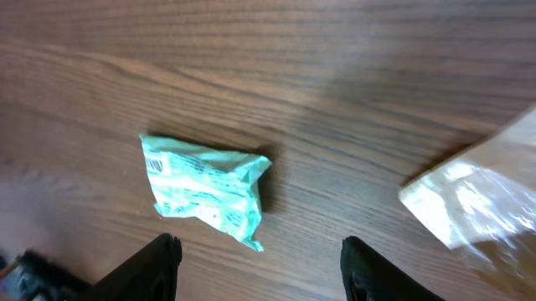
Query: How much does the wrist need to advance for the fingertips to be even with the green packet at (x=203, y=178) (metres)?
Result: 0.103 m
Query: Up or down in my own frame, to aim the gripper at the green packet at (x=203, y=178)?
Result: down
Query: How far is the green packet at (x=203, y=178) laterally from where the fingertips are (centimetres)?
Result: 4.7 cm left
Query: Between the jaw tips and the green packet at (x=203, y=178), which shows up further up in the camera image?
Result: the green packet at (x=203, y=178)
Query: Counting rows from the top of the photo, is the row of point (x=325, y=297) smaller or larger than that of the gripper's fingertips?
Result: larger
